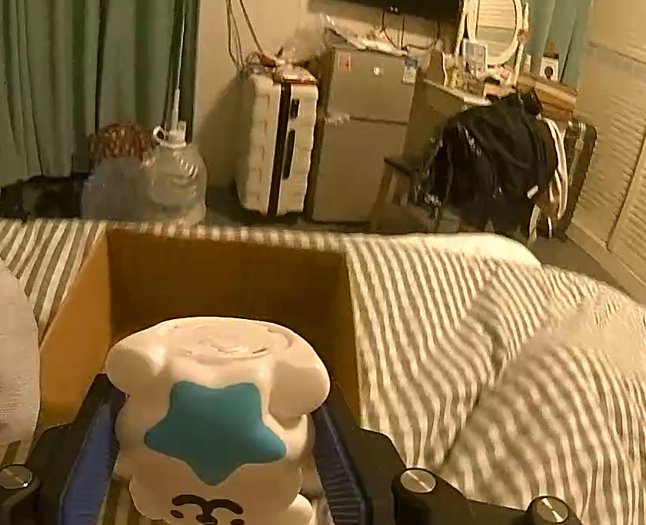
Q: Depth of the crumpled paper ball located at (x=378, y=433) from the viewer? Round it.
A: I can't find the crumpled paper ball in this picture.
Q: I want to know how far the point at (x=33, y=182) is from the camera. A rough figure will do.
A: The point at (x=33, y=182) sits about 1998 mm away.
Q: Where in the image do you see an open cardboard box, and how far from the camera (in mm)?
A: (x=233, y=280), 422 mm
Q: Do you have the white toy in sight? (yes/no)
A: Yes.
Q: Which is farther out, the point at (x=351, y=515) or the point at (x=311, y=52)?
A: The point at (x=311, y=52) is deeper.
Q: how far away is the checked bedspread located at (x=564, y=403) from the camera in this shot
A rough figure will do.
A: The camera is 374 mm from the checked bedspread located at (x=564, y=403).
